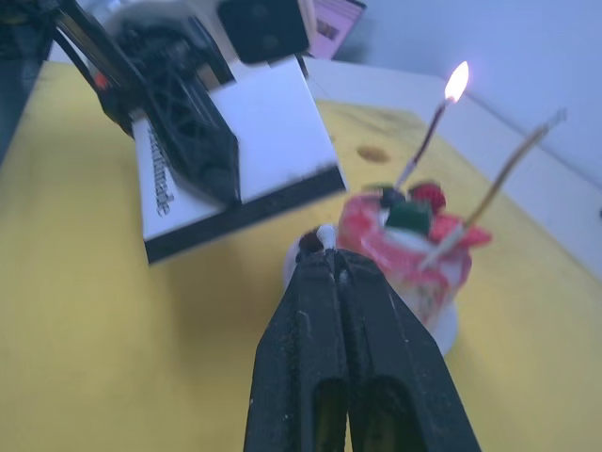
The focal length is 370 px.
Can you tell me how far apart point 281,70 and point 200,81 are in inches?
1.33

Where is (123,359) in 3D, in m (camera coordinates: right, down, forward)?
(-0.089, 0.068, 0.183)

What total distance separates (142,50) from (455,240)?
171 mm

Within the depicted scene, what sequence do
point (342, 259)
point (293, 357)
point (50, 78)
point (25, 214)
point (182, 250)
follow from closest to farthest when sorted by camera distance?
1. point (293, 357)
2. point (342, 259)
3. point (182, 250)
4. point (25, 214)
5. point (50, 78)

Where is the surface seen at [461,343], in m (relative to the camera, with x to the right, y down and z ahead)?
(0.108, 0.082, 0.250)

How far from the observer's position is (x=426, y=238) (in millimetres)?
198

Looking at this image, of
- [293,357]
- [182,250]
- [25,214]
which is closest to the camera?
[293,357]

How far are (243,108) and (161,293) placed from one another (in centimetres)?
12.5

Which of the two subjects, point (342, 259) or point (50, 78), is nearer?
point (342, 259)

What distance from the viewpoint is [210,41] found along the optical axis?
0.528ft

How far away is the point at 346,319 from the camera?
7.1cm

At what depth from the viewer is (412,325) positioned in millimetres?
68

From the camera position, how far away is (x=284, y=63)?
0.154 m

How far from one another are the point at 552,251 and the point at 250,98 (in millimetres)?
389

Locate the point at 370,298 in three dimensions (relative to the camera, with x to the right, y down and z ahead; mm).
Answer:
(13, 15, 73)

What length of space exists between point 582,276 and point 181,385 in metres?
0.401

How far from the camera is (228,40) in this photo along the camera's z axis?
7.12 inches

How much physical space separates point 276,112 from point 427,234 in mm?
107

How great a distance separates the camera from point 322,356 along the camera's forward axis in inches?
2.38

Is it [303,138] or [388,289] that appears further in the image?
[303,138]

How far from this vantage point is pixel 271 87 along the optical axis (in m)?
0.149

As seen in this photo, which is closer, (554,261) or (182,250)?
(182,250)

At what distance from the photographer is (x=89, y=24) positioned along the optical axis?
137 millimetres
